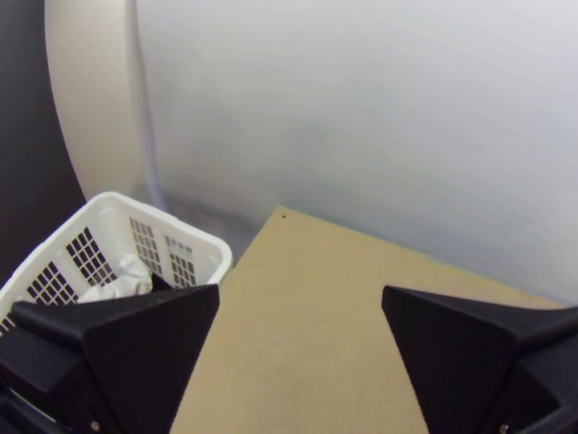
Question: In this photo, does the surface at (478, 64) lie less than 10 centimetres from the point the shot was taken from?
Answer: No

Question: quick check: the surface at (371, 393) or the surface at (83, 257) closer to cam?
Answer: the surface at (371, 393)

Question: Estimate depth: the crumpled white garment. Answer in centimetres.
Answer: The depth is 56.5 centimetres.

